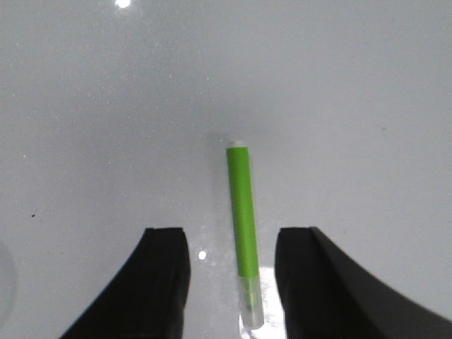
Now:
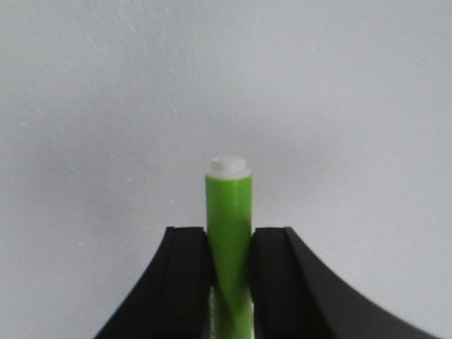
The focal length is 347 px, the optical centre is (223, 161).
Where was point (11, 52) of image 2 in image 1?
[74, 40]
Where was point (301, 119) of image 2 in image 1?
[278, 85]
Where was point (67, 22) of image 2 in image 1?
[113, 19]
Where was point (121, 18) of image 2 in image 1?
[150, 16]
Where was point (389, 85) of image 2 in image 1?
[341, 60]
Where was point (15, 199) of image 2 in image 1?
[77, 144]
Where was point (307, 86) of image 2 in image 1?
[282, 62]
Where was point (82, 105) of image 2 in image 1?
[124, 77]
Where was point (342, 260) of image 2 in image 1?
[309, 185]
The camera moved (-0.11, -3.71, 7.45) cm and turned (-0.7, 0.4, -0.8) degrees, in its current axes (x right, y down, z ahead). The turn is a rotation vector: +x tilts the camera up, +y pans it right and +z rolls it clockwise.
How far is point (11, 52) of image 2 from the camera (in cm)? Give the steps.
In image 1: (74, 40)
Lens distortion: small
With the camera's turn undone = (74, 40) rotated by (0.7, -0.4, 0.8) degrees = (72, 33)
Shift in x = 72 - 11 = 61 px
Pixels from centre = 72 - 223 = -151 px
Depth = (focal length * move right - pixels from centre * move ahead) / shift = (347 * (-0.11) - (-151) * 7.45) / 61 = (-38.17 - (-1124.95)) / 61 = 1086.78 / 61 = 17.8 cm
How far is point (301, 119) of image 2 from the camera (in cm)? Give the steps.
In image 1: (278, 85)
Lens distortion: small
With the camera's turn undone = (278, 85) rotated by (0.7, -0.4, 0.8) degrees = (277, 81)
Shift in y = 81 - 119 = -38 px
Pixels from centre = 81 - 161 = -80 px
Depth = (focal length * move down - pixels from centre * move ahead) / shift = (347 * (-3.71) - (-80) * 7.45) / (-38) = (-1287.37 - (-596)) / (-38) = -691.37 / (-38) = 18.2 cm
